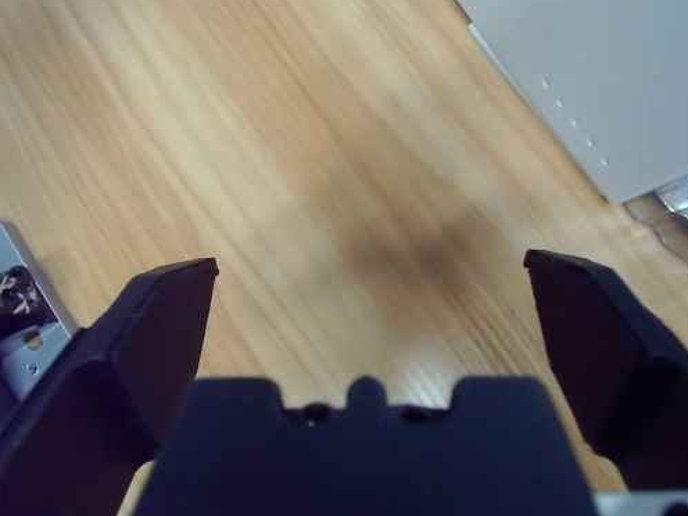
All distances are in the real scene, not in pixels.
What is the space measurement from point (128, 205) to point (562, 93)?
0.232 metres

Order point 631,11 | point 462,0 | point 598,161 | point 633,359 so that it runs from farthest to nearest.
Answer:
point 462,0
point 598,161
point 631,11
point 633,359

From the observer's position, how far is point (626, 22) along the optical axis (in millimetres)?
146

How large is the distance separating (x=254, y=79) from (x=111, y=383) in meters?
0.202

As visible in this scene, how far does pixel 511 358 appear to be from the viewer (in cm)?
20.9

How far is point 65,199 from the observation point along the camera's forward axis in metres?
0.238

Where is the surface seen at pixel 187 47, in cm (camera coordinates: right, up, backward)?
(-8.8, 11.8, -24.4)

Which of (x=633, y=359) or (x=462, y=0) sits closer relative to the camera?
(x=633, y=359)

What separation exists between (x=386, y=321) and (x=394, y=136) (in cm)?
10.1

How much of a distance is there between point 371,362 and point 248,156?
0.429ft

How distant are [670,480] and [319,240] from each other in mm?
178

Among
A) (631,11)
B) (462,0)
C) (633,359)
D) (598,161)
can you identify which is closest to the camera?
(633,359)

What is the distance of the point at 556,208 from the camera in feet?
0.710

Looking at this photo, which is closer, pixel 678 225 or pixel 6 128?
pixel 678 225

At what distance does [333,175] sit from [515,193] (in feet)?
0.323

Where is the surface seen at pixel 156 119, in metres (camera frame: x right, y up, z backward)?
(-0.104, 0.077, -0.240)

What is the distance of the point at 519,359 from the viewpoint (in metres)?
0.208

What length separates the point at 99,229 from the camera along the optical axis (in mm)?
235

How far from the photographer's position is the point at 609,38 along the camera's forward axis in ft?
0.513

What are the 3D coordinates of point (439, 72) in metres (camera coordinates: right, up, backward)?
(0.053, 0.102, -0.231)

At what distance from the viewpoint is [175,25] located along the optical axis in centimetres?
24.6

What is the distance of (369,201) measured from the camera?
225mm

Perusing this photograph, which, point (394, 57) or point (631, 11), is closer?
point (631, 11)
